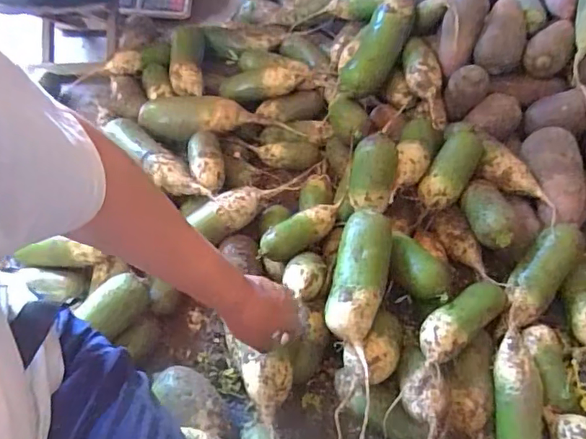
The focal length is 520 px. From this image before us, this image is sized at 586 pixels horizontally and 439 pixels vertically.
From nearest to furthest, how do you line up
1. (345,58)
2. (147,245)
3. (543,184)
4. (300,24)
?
(147,245), (543,184), (345,58), (300,24)

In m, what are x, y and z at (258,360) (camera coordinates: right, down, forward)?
(-0.042, 0.175, 0.633)

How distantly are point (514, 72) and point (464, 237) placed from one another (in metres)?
0.323

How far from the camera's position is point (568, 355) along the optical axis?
2.256 feet

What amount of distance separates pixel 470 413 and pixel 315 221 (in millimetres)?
329

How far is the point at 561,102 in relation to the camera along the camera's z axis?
0.844 m

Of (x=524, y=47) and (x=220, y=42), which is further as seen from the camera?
(x=220, y=42)

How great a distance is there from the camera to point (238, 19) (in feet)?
3.860

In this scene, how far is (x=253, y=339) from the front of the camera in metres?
0.544

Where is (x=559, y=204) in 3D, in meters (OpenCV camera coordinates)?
(0.397, -0.022, 0.766)

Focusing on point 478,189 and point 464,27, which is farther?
point 464,27

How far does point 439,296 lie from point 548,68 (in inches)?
17.65

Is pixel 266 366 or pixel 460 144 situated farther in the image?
pixel 460 144

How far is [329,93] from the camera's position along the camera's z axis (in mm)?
1033

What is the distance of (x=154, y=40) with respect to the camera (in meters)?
1.218

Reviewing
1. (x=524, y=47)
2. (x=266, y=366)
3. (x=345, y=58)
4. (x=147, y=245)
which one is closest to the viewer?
(x=147, y=245)

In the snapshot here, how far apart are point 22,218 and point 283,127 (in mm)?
762

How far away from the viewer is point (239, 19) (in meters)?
1.178

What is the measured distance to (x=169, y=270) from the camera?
425 millimetres

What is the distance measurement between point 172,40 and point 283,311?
863 millimetres

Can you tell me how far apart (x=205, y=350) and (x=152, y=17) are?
855mm

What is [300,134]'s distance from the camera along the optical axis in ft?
3.173

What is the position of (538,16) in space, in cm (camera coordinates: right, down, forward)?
(42.1, -34.8, 89.1)
